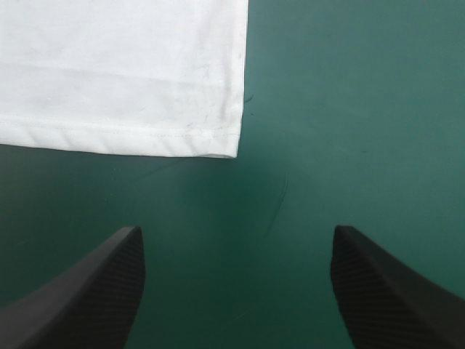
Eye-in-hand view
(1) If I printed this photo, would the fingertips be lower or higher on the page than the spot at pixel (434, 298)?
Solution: higher
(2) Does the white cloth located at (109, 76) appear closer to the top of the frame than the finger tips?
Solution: yes
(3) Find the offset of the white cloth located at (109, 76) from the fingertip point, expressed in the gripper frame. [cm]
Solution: left 8.4 cm, up 3.9 cm and forward 14.1 cm
